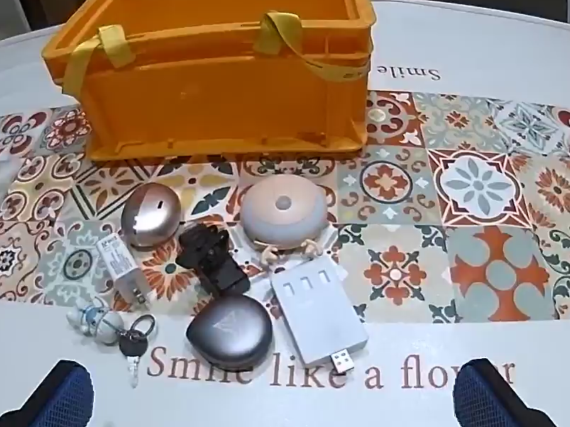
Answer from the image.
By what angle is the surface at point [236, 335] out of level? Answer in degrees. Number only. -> 6
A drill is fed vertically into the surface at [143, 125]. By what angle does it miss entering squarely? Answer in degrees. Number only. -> 84
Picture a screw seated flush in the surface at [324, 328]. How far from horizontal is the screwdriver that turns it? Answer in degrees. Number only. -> 90
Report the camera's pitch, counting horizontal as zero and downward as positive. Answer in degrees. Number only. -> 51
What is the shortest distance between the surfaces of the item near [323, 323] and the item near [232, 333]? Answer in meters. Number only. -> 0.013
